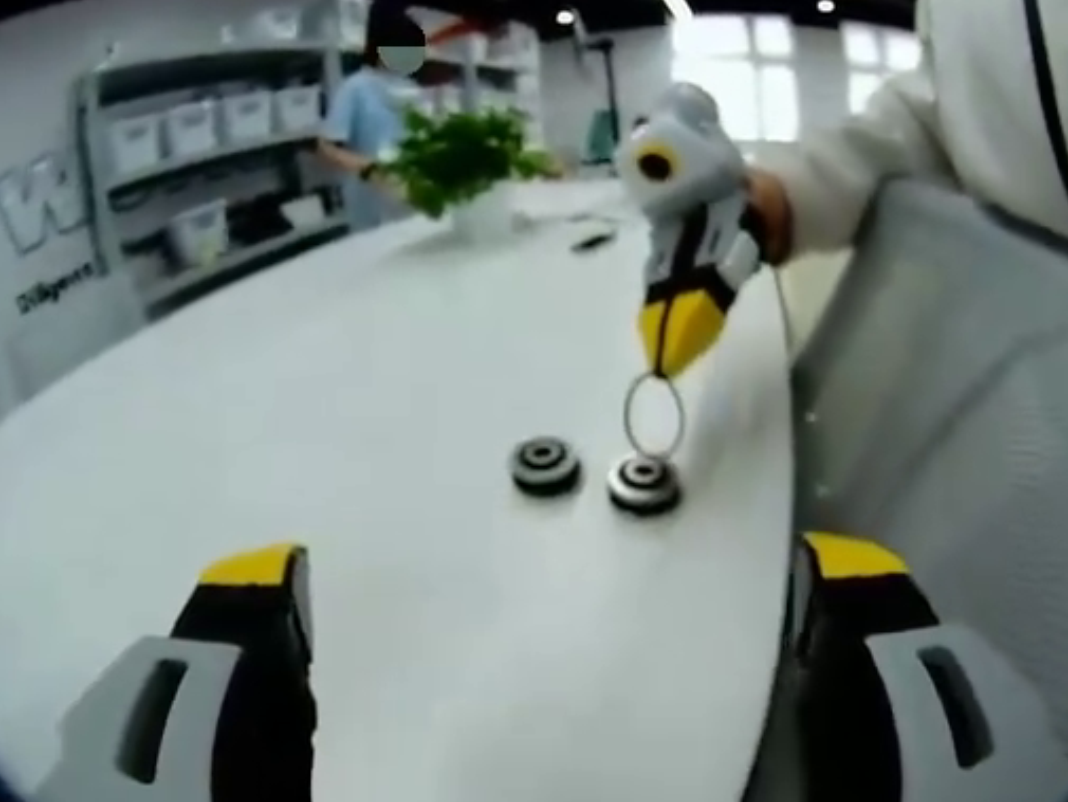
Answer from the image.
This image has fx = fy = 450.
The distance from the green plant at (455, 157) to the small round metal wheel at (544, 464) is 76.0 centimeters.
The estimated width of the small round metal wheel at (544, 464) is 4.2 centimeters.
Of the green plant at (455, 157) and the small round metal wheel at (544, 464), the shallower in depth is the small round metal wheel.
